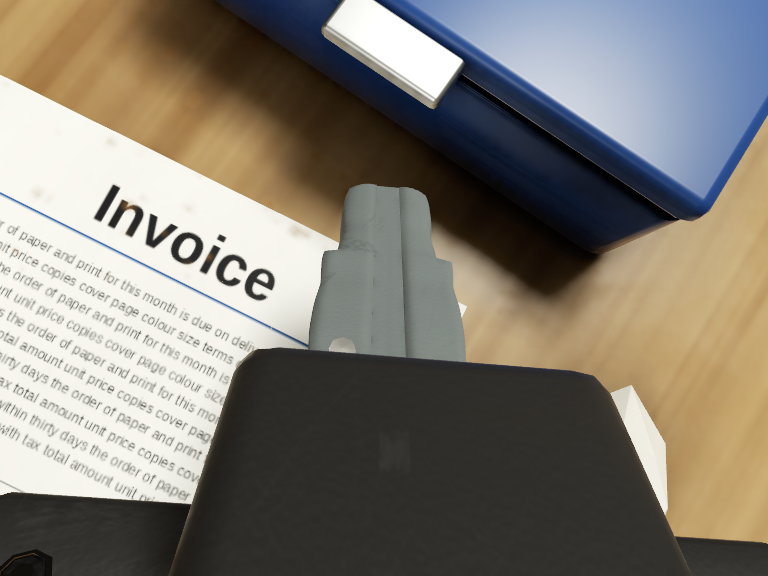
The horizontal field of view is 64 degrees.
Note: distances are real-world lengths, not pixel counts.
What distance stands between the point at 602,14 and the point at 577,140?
0.04 meters

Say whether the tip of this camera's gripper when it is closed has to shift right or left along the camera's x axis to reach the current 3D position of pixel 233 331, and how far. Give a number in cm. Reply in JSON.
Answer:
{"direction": "left", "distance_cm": 5.6}

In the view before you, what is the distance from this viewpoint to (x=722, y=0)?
0.18 m

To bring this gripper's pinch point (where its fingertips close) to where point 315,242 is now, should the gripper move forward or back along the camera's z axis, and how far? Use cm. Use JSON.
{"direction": "forward", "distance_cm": 7.0}

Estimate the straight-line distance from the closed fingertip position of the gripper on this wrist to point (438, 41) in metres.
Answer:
0.05

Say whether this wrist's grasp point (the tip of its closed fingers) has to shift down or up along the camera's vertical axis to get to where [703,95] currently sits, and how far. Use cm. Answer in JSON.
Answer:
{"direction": "up", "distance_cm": 3.4}

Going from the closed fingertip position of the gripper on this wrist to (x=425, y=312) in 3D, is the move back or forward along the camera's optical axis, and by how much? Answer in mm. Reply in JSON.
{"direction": "back", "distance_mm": 55}

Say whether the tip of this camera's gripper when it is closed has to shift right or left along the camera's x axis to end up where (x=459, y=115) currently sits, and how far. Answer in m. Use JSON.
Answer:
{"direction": "right", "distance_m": 0.025}

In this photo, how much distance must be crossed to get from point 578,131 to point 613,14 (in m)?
0.04

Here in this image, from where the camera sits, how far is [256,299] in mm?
233

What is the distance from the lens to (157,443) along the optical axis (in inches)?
8.81

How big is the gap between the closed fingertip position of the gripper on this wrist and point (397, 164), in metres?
0.08

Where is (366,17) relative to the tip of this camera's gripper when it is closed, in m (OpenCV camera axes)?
(-0.005, -0.056, 0.006)

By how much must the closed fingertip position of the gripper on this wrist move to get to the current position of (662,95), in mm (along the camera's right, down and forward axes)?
(78, -34, 6)

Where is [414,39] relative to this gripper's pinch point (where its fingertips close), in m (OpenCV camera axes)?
(0.008, -0.050, 0.006)

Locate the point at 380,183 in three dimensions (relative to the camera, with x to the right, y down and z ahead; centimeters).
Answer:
(-0.1, -4.1, 24.2)

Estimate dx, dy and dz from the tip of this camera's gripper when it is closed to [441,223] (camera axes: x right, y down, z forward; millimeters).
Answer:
(22, -5, 74)

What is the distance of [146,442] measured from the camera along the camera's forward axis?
8.81 inches

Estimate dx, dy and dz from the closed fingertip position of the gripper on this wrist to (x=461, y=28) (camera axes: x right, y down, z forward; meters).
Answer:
(0.021, -0.052, 0.004)

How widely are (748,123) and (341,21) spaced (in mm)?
118
